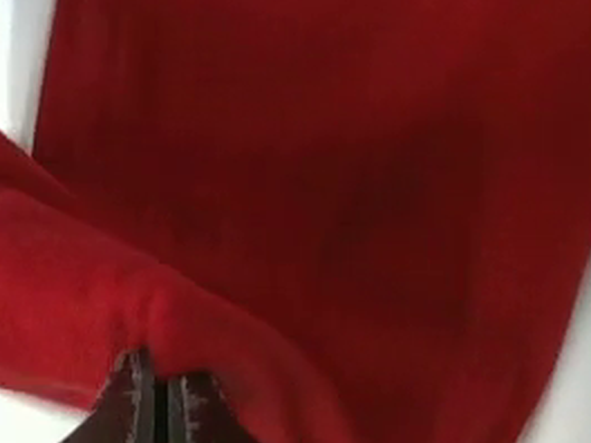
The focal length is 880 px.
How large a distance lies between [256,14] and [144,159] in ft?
0.236

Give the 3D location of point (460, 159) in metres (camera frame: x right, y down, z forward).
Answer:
(0.047, -0.018, 0.272)

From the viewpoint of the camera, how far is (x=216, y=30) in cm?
32.9

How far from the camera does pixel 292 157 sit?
0.309 m

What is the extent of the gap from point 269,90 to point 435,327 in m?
0.104

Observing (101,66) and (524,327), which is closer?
(524,327)

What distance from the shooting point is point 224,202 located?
1.044 ft

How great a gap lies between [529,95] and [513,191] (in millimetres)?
27

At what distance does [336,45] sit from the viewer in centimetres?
29.7

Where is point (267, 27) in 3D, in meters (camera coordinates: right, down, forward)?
(-0.011, -0.068, 0.314)

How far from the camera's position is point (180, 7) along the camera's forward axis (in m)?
0.339

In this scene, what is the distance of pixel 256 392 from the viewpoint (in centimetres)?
16.0

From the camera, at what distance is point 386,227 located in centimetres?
28.6

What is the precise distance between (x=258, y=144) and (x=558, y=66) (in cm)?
10.7

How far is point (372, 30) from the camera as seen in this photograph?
0.945 ft

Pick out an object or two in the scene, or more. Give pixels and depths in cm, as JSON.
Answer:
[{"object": "cloth", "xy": [339, 63], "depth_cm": 29.7}]

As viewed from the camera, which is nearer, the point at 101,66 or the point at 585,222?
the point at 585,222
